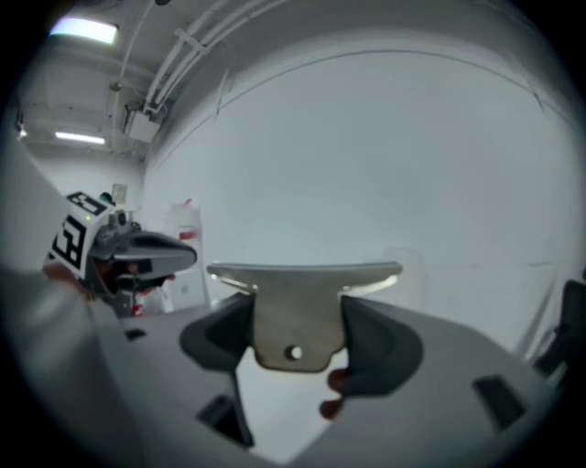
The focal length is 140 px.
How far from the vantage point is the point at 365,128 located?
0.45 m

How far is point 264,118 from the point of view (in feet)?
2.17

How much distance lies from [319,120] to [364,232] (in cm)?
53.4

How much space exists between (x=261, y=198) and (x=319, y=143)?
0.38 meters

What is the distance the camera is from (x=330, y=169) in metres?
0.52

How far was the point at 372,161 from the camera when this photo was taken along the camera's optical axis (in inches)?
17.61

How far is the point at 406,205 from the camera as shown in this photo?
402 millimetres

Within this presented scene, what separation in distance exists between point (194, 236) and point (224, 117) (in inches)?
38.50

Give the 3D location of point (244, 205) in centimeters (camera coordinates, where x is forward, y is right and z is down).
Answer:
(72.7, -28.1, -13.5)

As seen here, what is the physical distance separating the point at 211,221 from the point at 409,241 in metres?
1.12

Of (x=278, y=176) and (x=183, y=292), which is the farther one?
(x=183, y=292)

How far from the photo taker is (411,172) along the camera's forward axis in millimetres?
387

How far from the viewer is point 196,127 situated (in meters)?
1.06

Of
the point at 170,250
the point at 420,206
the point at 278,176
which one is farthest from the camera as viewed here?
the point at 278,176

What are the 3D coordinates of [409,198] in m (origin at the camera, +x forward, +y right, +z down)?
(0.397, 0.399, -0.108)

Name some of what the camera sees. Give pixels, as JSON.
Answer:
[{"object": "clip", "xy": [298, 312]}]

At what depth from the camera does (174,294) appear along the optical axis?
0.73 meters

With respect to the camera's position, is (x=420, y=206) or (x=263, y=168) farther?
(x=263, y=168)
